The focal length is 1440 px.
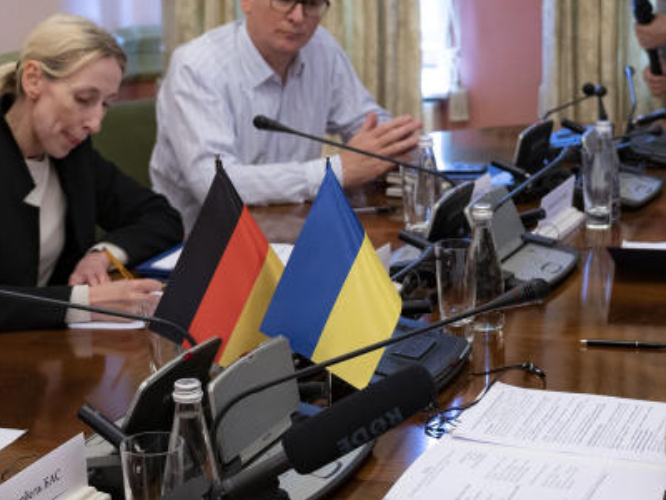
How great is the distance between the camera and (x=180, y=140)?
3.33 meters

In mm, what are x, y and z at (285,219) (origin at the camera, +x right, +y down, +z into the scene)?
(-100, -65, 3026)

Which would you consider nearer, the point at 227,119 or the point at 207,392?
the point at 207,392

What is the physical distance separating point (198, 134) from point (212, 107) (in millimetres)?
76

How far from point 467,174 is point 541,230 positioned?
534 millimetres

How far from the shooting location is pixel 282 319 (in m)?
1.93

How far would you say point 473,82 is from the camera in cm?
531

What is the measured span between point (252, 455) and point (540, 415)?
411 mm

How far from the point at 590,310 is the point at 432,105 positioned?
10.3ft

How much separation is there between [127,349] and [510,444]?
0.72 meters

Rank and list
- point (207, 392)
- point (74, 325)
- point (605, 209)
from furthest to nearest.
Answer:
1. point (605, 209)
2. point (74, 325)
3. point (207, 392)

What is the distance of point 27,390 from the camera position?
2.08m

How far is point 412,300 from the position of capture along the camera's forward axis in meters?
2.36

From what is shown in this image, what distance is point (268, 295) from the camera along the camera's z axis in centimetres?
195

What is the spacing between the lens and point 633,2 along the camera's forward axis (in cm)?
463

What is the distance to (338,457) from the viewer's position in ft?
4.66

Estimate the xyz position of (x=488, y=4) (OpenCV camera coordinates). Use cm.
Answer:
(56, -89, 519)

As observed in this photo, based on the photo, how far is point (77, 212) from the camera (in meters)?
2.86

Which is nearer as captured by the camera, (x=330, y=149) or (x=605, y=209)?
(x=605, y=209)

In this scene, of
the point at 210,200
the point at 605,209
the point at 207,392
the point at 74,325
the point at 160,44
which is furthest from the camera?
the point at 160,44

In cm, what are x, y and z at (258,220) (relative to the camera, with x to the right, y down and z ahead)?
(-16, -6, 303)

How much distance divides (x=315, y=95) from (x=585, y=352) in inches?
65.4

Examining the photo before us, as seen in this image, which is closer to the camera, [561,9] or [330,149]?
[330,149]
